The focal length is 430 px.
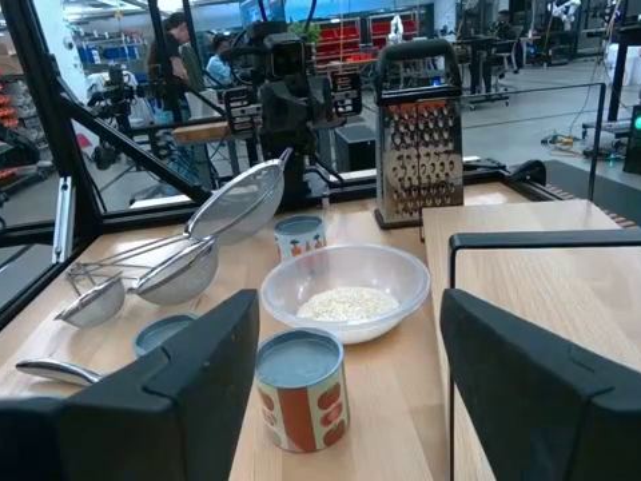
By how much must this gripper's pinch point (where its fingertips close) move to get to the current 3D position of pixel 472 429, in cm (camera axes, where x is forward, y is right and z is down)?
(13.0, 7.4, 8.6)

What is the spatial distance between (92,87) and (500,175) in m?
2.80

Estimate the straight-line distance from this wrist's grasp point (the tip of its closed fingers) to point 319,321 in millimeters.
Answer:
280

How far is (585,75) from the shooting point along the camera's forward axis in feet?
14.42

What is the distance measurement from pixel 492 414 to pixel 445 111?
1.861ft

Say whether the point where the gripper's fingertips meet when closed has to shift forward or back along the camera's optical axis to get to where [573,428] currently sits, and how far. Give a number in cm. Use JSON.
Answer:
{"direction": "back", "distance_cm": 4.7}

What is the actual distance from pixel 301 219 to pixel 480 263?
0.739 ft

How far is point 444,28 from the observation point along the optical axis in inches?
156.87

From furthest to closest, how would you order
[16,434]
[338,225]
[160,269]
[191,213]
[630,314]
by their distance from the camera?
[191,213] > [338,225] > [160,269] > [630,314] > [16,434]

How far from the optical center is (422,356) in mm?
367

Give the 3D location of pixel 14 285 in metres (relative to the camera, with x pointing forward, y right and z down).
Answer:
(0.600, -0.430, 0.063)

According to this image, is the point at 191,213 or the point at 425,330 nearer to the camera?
the point at 425,330

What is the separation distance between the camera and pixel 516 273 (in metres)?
0.39

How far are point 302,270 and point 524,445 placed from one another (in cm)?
37.3

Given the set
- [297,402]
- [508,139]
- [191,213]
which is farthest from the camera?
[508,139]

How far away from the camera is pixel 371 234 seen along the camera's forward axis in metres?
0.62

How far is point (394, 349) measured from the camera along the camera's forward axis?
378 mm

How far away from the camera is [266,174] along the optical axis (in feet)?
1.93

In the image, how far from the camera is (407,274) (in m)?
0.41

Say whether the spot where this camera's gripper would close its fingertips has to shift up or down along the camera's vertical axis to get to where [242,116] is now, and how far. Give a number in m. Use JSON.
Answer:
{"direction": "up", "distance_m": 0.177}

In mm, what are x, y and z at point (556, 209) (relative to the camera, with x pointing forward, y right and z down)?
(510, 277, -37)

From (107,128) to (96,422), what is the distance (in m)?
0.74

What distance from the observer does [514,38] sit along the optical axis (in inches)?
167.48

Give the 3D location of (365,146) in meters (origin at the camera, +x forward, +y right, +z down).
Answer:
(2.275, 0.233, -0.492)

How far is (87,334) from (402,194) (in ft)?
1.43

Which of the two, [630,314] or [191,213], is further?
[191,213]

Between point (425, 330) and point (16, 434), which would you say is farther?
point (425, 330)
